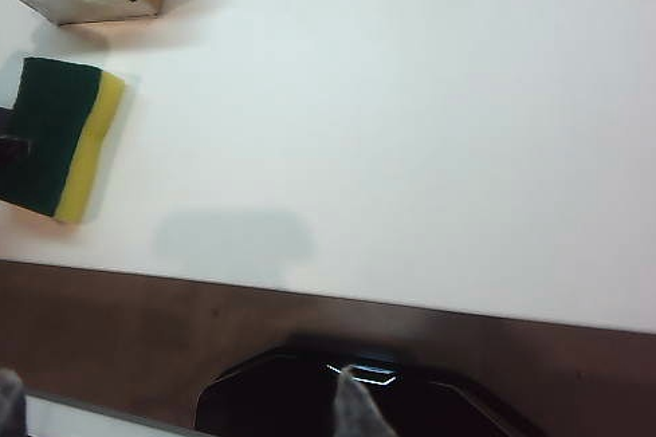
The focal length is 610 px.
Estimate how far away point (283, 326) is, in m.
1.114
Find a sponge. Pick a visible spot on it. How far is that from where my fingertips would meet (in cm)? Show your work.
Where the fingertips would meet: pixel (182, 382), depth ≈ 9.6 cm
Sponge: pixel (66, 103), depth ≈ 40.8 cm
Forward = object depth − fingertip depth = 40.8 − 9.6 = 31.2 cm
Right of the fingertips ≈ -10.7 cm
Down from the fingertips ≈ -6.5 cm
Distance = √(forward² + right² + down²) = √(31.2² + (-10.7)² + (-6.5)²) = 33.6 cm
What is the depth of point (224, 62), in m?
0.391
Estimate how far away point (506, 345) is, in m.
0.942
